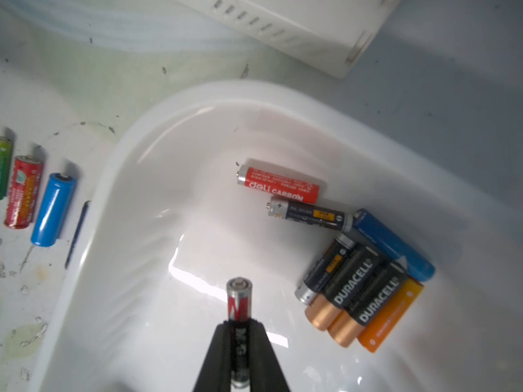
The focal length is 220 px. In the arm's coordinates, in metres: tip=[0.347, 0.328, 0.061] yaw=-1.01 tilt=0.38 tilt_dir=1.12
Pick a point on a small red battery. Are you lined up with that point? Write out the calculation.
Small red battery: at (27, 171)
Where the gripper would land: (248, 280)
Error right in the picture: about -0.152 m
Error up in the picture: about 0.060 m
Picture right, in the arm's axes = (cos(yaw), sin(yaw)) = (cos(-1.01), sin(-1.01)) = (0.532, -0.847)
Picture up, in the arm's axes = (-sin(yaw), cos(yaw)) = (0.847, 0.532)
Move = error right * picture right + error up * picture up = -0.152 * (0.532, -0.847) + 0.060 * (0.847, 0.532) = (-0.030, 0.161) m
New position = tip + move = (0.347, 0.328) + (-0.030, 0.161) = (0.317, 0.489) m
Distance to move = sqrt((-0.030)^2 + 0.161^2) = 0.164 m
Lined up (within 0.02 m)? 0.164 >= 0.02, so no
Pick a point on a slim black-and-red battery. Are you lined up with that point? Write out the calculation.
Slim black-and-red battery: at (239, 286)
Where the gripper would land: (248, 280)
Error right in the picture: about 0.002 m
Error up in the picture: about 0.021 m (measured in the arm's xy plane; from this camera angle, the point appears below the landing spot)
Picture right, in the arm's axes = (cos(yaw), sin(yaw)) = (cos(-1.01), sin(-1.01)) = (0.532, -0.847)
Picture up, in the arm's axes = (-sin(yaw), cos(yaw)) = (0.847, 0.532)
Move = error right * picture right + error up * picture up = 0.002 * (0.532, -0.847) + 0.021 * (0.847, 0.532) = (0.019, 0.009) m
New position = tip + move = (0.347, 0.328) + (0.019, 0.009) = (0.366, 0.337) m
Distance to move = sqrt(0.019^2 + 0.009^2) = 0.021 m
Lined up (within 0.02 m)? 0.021 >= 0.02, so no
